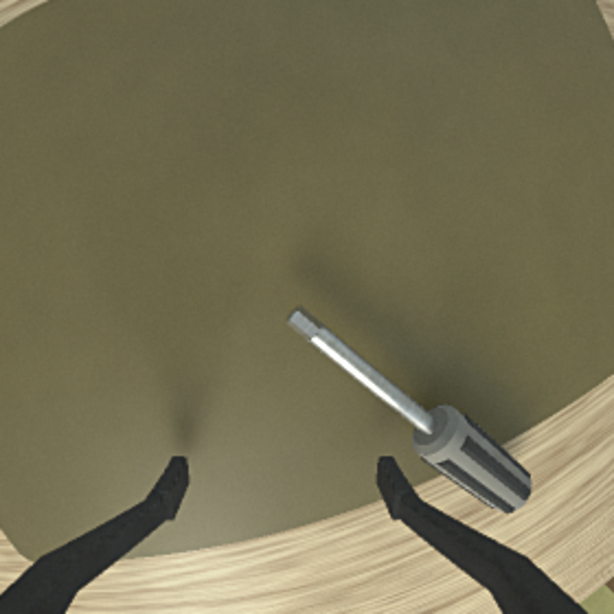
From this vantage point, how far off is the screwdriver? 130 millimetres.
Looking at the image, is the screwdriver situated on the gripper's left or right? Right.
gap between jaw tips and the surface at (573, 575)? 326 millimetres.
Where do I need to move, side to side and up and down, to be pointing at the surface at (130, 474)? 66 millimetres left and 9 millimetres down.
